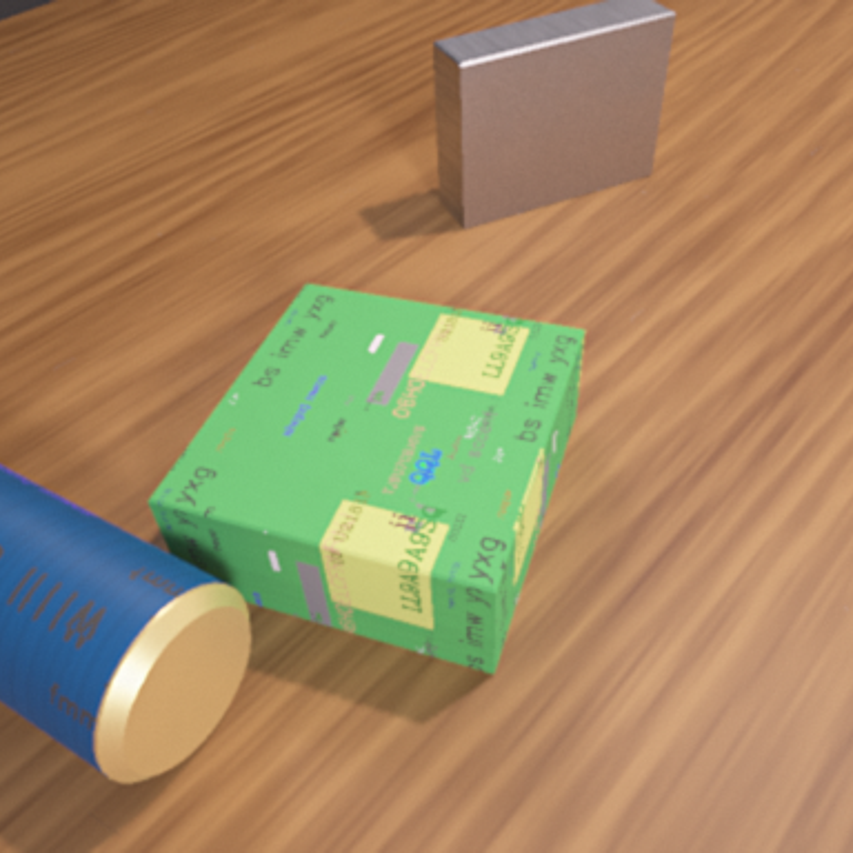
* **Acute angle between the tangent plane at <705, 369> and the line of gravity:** 90 degrees
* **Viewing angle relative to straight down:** 45 degrees
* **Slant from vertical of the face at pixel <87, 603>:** 84 degrees
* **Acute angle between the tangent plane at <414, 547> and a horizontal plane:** 0 degrees
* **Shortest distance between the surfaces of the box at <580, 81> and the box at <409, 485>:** 108 millimeters
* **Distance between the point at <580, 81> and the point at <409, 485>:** 229 millimeters
